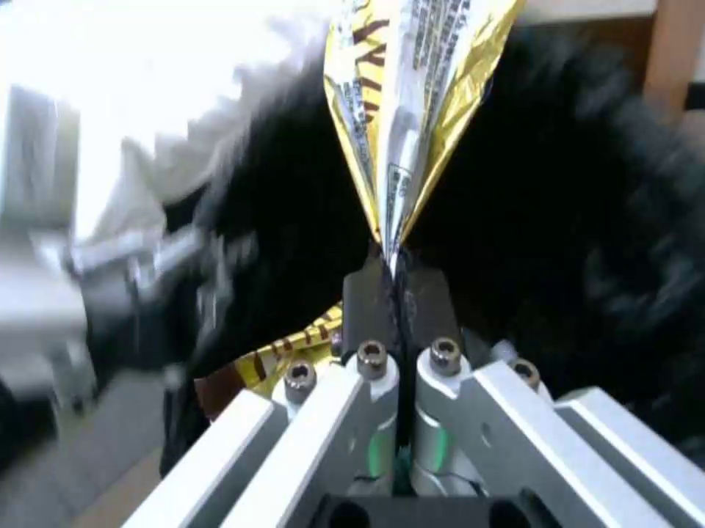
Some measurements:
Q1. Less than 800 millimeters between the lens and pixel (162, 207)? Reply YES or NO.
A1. YES

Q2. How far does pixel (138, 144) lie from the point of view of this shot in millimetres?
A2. 471 millimeters

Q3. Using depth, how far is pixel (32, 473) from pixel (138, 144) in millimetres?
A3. 442 millimeters

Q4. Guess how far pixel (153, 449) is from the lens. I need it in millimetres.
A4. 684 millimeters

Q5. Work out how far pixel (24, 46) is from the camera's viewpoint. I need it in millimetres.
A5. 410 millimeters

